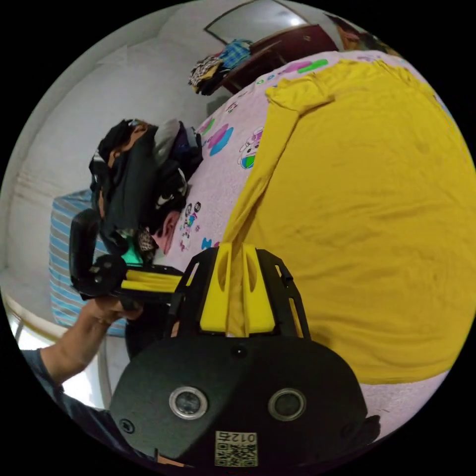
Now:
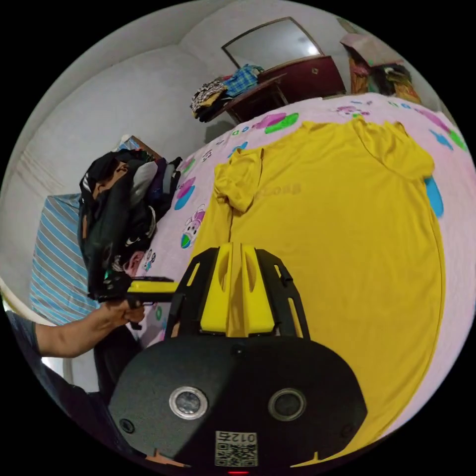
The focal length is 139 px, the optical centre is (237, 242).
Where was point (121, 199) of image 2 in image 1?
[146, 154]
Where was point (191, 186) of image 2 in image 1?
[227, 130]
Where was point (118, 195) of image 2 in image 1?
[141, 151]
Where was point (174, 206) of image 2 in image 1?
[209, 154]
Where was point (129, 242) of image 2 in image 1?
[161, 201]
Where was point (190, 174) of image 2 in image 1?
[217, 127]
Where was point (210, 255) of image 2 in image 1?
on the gripper
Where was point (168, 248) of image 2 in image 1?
[221, 184]
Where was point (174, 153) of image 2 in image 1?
hidden
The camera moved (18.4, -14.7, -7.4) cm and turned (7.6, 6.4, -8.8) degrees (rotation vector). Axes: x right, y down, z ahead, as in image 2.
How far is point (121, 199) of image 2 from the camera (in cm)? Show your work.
Match in image 1: (146, 154)
Lens distortion: too large to triangulate
Estimated depth ≈ 49.7 cm
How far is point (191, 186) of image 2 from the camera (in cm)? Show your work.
Match in image 1: (227, 130)
Lens distortion: too large to triangulate
Estimated depth ≈ 60.4 cm
